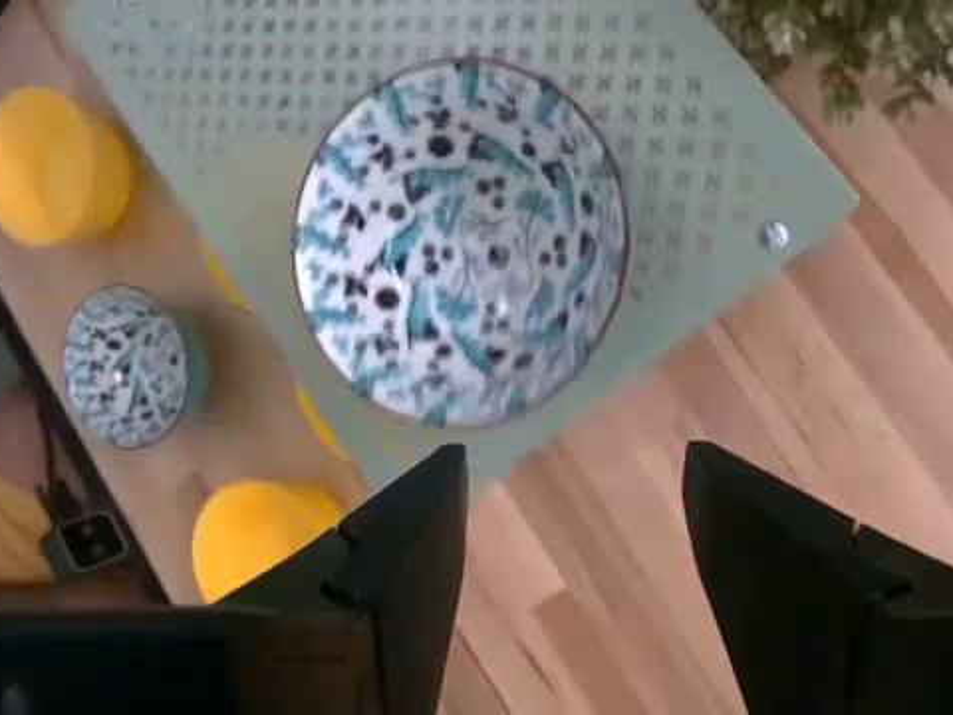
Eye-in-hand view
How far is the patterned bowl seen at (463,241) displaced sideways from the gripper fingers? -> 0.035 m to the left
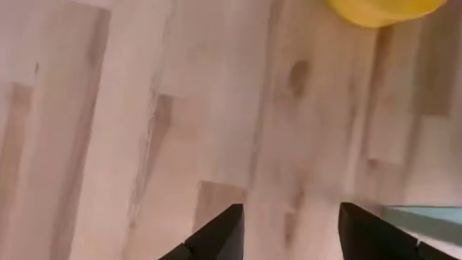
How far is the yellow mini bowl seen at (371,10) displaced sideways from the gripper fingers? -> 0.068 m to the right
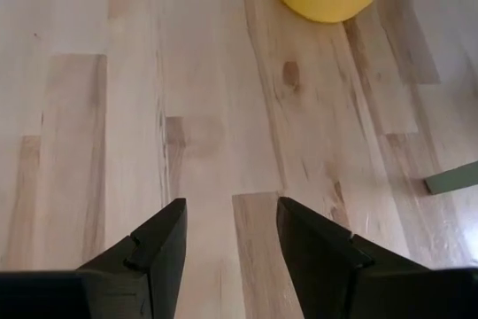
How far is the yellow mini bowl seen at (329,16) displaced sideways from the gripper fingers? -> 0.099 m to the right
